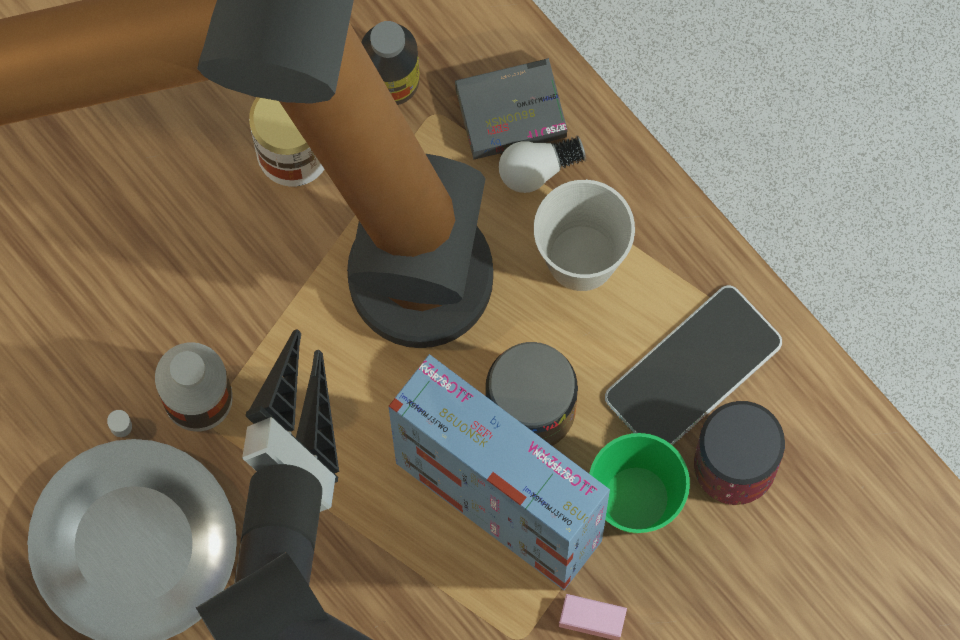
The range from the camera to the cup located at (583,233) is 3.65 m.
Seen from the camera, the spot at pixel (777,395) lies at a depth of 3.63 m.
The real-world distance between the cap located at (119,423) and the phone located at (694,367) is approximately 0.51 m.
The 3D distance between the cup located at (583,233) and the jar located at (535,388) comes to 0.20 m.
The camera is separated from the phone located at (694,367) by 3.62 m.
